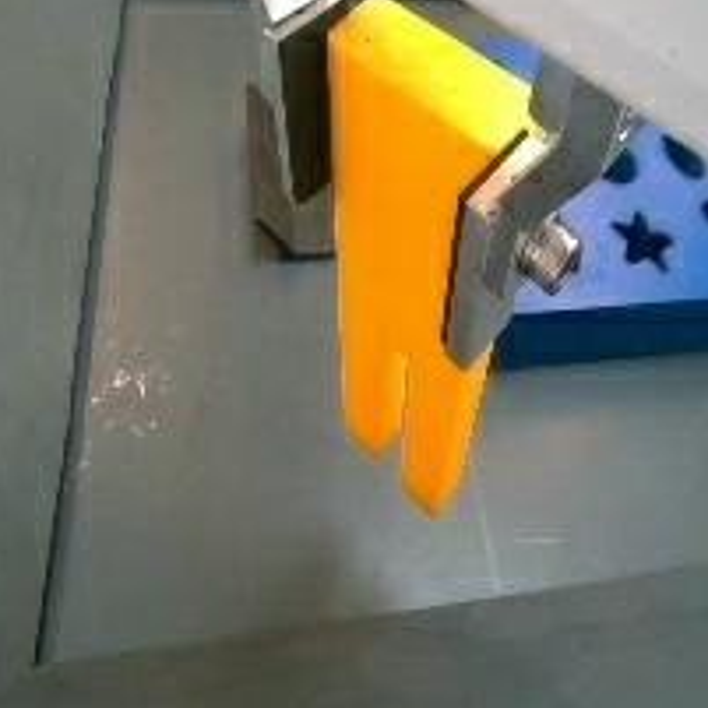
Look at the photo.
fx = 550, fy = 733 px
Work out how far the point at <234, 118> is from the camera's viewpoint. [centimetres] Return JSON.

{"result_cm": 48.4}

How much more distant than the point at <561, 442> is the point at <184, 206>, in centimetres? Return JSON.

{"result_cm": 6.7}

Does the gap between the lens and the point at <19, 304> exceed 15 centimeters? Return JSON.

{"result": true}

the depth at the point at <491, 593>, in centimetres? Return JSON.

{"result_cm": 31.9}

